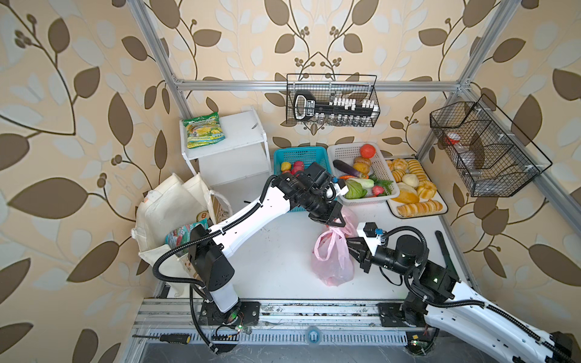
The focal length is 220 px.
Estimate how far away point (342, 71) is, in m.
0.90
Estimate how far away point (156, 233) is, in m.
0.78
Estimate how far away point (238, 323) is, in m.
0.73
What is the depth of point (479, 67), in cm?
85.3
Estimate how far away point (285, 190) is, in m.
0.52
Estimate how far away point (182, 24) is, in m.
0.79
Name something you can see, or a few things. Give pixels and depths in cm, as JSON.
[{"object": "green snack bag", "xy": [203, 130], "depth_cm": 80.4}, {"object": "black yellow screwdriver", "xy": [178, 339], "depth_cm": 68.9}, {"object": "bread tray", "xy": [418, 196], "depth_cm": 103.3}, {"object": "black wire basket with bottles", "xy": [312, 100], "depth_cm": 83.0}, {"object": "red tomato", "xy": [367, 151], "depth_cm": 111.2}, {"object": "white two-tier shelf", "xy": [220, 148], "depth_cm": 80.4}]
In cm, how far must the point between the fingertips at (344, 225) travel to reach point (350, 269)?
13.6
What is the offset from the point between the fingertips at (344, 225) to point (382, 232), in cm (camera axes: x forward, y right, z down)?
-12.5, 7.2, -0.8
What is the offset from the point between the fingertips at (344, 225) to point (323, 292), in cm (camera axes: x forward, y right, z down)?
11.9, -5.4, 27.1
